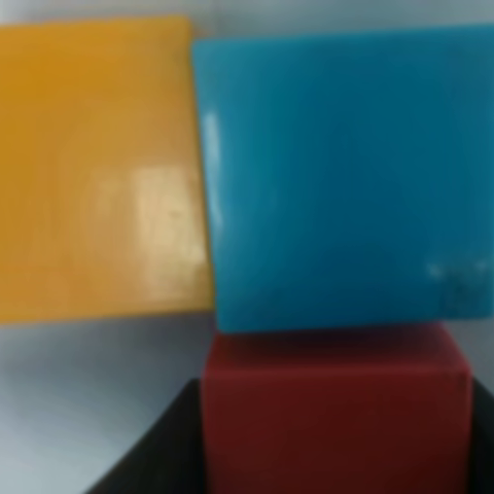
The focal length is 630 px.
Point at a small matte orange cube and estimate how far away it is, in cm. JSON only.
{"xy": [83, 170], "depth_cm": 9.8}
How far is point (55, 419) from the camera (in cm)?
13.3
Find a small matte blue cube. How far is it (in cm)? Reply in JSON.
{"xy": [349, 174], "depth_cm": 9.3}
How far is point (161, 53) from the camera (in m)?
0.095
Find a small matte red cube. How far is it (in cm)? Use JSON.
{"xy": [334, 407], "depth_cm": 10.2}
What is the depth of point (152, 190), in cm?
9.8
